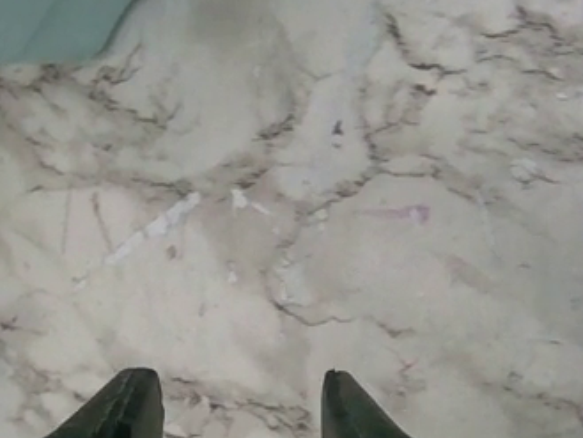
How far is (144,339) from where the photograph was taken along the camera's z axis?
300 millimetres

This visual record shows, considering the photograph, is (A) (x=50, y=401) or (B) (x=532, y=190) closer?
(B) (x=532, y=190)

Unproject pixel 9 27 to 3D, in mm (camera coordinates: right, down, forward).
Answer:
(-94, -63, 259)

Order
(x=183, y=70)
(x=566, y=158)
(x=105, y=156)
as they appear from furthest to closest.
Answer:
(x=105, y=156)
(x=183, y=70)
(x=566, y=158)

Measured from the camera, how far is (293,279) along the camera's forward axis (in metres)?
0.257

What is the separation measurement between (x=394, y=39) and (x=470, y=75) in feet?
0.090

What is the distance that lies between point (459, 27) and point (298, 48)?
5.6 cm

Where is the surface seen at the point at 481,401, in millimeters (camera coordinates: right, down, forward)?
(54, 52, 218)

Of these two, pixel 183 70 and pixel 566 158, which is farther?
pixel 183 70

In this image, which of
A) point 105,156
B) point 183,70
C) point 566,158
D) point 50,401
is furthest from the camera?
point 50,401

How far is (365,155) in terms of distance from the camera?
0.788 feet

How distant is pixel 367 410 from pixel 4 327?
28.4 cm

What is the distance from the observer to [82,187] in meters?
0.321

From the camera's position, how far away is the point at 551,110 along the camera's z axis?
0.207 m

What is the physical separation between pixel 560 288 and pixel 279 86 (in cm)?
11.2

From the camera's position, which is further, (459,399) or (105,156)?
(105,156)

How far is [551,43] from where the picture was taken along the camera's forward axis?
0.207m

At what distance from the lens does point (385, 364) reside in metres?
0.236

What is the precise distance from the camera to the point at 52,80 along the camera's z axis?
332 millimetres

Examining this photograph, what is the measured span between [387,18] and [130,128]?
0.380 feet

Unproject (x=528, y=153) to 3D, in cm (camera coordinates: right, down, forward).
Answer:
(6.3, -1.7, 21.0)

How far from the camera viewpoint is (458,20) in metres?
0.222

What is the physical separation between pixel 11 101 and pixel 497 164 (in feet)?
0.755
